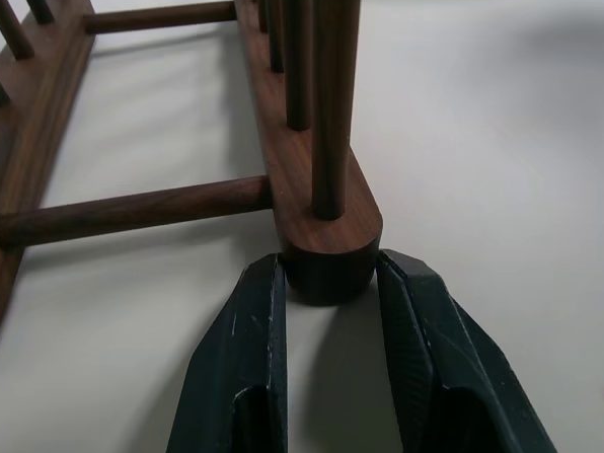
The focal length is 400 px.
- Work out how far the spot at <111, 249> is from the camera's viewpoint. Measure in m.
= 0.114
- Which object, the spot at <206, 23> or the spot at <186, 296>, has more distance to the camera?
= spot at <206, 23>
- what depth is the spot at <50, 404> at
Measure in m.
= 0.087
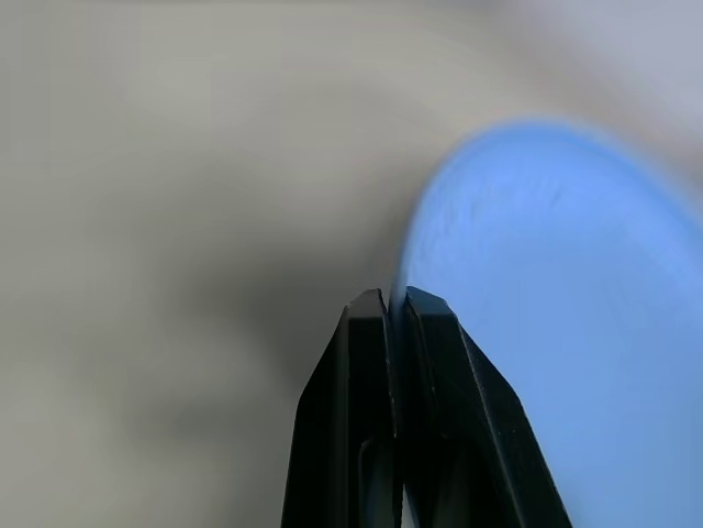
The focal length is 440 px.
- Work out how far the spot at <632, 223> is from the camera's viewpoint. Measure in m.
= 0.179
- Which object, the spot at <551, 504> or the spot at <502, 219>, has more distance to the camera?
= spot at <502, 219>
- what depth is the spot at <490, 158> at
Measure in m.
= 0.150
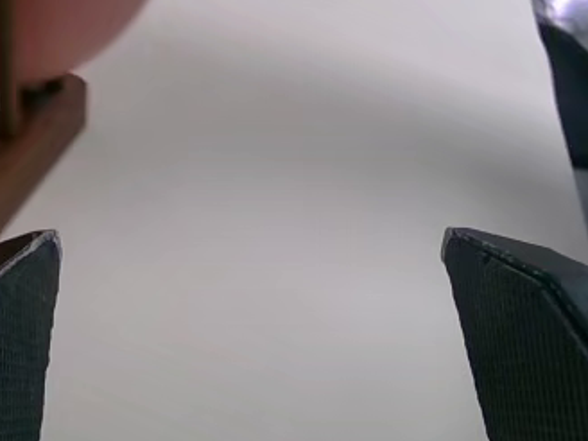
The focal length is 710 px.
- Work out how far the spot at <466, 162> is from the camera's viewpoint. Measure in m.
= 0.331
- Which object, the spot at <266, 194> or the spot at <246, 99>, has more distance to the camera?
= spot at <246, 99>
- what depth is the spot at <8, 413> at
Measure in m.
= 0.074
